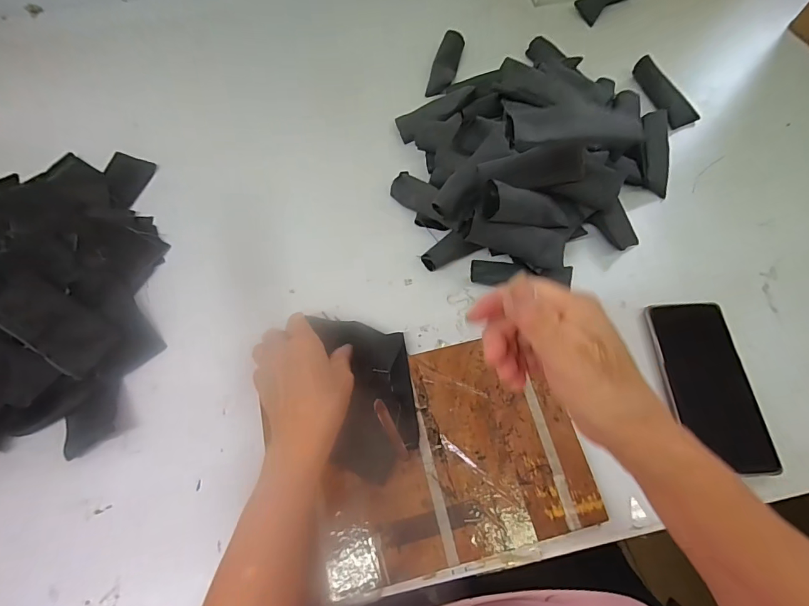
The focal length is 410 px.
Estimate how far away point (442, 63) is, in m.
0.55
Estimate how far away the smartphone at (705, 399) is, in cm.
38.5
